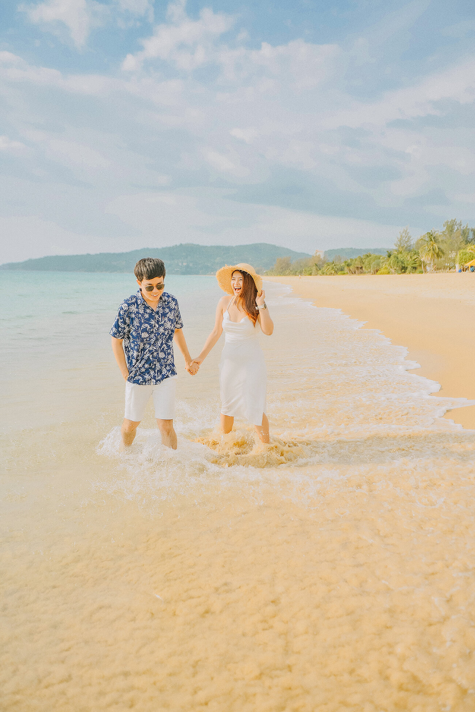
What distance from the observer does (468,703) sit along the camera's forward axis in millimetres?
1787

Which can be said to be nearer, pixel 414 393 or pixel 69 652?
pixel 69 652

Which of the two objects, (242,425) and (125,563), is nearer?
(125,563)

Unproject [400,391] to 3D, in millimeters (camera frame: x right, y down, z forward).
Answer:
(2526, 555, 6447)

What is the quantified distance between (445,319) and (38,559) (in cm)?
1479

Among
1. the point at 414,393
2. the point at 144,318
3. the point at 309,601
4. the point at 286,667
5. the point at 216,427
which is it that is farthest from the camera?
the point at 414,393

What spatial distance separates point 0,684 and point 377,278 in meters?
60.1

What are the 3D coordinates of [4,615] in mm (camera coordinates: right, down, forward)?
(-1294, 1442, 2294)

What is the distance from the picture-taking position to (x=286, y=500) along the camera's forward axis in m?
3.39

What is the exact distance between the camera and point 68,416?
5596mm

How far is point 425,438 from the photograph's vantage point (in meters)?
4.60

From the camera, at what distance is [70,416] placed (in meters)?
5.63

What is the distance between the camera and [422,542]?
2.80 m

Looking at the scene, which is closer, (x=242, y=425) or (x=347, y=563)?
(x=347, y=563)

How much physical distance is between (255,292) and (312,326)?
35.6 ft

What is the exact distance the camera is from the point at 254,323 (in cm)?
402

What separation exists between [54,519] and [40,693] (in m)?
1.47

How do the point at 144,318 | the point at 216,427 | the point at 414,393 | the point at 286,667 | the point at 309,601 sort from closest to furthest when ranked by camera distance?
the point at 286,667
the point at 309,601
the point at 144,318
the point at 216,427
the point at 414,393

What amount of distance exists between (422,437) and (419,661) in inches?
118

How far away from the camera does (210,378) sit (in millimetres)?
7729

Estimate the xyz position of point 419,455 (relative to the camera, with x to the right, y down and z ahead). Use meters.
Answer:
(1.82, 1.00, 4.15)

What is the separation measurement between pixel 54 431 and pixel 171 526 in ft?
8.77

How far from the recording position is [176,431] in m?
5.04
